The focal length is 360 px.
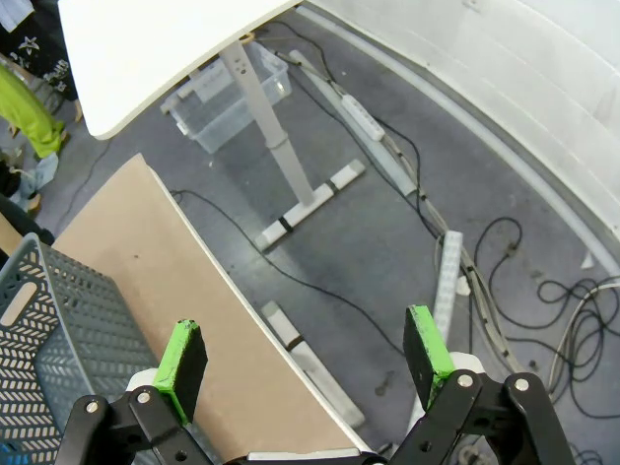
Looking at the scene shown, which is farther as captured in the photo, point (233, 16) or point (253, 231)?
point (253, 231)

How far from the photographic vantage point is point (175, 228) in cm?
39.1

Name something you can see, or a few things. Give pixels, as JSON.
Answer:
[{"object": "clear plastic box", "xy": [229, 106]}]

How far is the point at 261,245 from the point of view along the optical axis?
1.37 metres

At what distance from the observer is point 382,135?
1371 millimetres

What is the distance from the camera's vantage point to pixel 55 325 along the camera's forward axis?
0.38 m

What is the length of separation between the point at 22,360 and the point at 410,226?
47.26 inches

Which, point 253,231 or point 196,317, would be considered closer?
point 196,317

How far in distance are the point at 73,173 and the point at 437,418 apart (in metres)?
2.29

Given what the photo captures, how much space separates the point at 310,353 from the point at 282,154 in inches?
26.16

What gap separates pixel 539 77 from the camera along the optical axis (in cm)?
87.9

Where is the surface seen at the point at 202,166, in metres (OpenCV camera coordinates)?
(-0.490, -0.305, 1.576)

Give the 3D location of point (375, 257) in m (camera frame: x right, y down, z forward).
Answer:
(0.230, 0.088, 1.259)

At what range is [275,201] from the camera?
1425 millimetres

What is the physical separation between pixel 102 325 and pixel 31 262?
11.7 centimetres

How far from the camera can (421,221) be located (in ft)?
4.14

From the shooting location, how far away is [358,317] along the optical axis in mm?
1202

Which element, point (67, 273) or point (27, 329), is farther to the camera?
point (27, 329)
